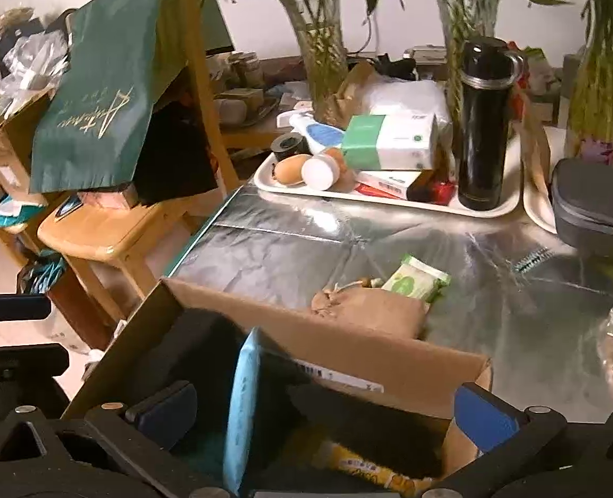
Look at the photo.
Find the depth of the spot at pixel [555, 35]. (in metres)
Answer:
0.788 m.
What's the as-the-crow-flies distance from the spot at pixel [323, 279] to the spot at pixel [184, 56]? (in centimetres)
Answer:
63.5 cm.
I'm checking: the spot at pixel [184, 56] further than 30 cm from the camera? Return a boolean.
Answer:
True
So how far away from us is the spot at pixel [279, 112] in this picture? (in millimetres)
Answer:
1082 mm.
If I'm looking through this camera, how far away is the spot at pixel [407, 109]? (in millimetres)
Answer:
599 mm.
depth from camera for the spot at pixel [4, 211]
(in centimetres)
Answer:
102.3 cm.
